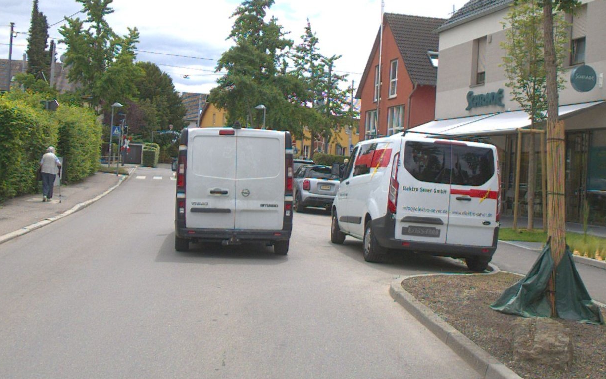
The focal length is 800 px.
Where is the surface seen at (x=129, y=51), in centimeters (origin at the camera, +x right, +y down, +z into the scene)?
(-1208, -917, 5487)

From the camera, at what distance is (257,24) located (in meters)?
53.7

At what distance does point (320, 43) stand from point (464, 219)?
53.0 m

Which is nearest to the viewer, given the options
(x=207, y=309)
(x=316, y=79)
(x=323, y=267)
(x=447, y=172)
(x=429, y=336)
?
(x=429, y=336)

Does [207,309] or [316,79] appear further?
[316,79]

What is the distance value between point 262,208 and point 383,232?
1886 millimetres

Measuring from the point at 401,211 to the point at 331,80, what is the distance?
50.7m

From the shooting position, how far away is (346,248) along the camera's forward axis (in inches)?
577

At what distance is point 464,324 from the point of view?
7.22m

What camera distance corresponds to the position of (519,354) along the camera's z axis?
20.6 feet

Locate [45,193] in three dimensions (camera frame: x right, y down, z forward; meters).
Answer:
(-7.23, 0.12, 22.13)

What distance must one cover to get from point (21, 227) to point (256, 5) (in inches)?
1603

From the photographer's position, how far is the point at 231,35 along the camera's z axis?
5284cm

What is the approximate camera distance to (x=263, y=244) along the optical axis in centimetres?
1207

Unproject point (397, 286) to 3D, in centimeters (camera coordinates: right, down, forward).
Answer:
(106, 104, 917)

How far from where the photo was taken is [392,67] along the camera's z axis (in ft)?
155

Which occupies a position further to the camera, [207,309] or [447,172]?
[447,172]

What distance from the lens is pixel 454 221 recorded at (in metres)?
12.2

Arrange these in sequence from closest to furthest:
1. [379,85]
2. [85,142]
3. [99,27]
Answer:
[85,142]
[379,85]
[99,27]

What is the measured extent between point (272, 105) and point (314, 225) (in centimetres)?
3455

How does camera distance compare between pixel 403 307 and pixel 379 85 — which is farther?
pixel 379 85

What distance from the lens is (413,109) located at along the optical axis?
43.3 meters

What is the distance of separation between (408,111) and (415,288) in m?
35.3
